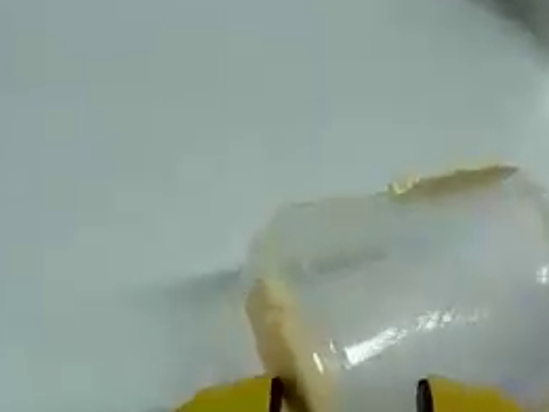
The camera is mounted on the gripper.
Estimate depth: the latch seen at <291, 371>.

0.113 m.

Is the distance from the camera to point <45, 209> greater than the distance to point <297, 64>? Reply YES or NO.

NO.

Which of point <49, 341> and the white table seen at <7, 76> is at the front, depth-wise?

Point <49, 341>.

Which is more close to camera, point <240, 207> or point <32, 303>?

Point <32, 303>.

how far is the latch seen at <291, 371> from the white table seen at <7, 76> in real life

0.210 m.

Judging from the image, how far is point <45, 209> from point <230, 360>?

0.105 m.

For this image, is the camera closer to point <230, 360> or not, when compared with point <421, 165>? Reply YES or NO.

YES.

